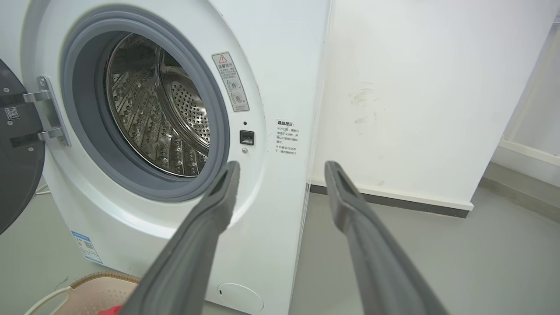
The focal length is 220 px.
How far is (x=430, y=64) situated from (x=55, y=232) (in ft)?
4.722

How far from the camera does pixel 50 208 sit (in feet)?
2.712

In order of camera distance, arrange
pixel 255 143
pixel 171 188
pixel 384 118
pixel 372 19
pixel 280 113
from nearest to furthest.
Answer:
pixel 280 113
pixel 255 143
pixel 171 188
pixel 372 19
pixel 384 118

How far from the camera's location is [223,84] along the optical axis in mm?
308

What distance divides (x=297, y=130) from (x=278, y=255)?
25.0cm

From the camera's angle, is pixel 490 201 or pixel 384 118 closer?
pixel 384 118

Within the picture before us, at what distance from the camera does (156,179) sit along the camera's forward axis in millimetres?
485

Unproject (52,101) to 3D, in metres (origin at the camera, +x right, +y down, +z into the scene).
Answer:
(-0.439, -0.103, 0.397)

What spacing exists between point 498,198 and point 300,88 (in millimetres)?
1394

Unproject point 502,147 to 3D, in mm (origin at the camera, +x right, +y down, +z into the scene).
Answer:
(1298, -42, 1195)

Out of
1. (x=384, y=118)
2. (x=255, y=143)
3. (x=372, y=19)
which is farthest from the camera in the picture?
(x=384, y=118)

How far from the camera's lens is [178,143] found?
29.98 inches

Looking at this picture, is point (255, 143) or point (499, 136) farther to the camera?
point (499, 136)

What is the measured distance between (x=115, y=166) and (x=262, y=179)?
340mm

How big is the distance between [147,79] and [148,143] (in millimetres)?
219

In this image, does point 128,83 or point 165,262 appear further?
point 128,83

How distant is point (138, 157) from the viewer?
0.521 meters

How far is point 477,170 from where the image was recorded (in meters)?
0.829

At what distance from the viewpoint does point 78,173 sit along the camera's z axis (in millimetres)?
469

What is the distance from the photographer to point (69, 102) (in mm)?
393

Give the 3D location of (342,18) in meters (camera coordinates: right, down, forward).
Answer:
(0.218, -0.470, 0.733)

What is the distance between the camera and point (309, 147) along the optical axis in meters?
0.298

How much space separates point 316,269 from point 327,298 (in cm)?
9.3
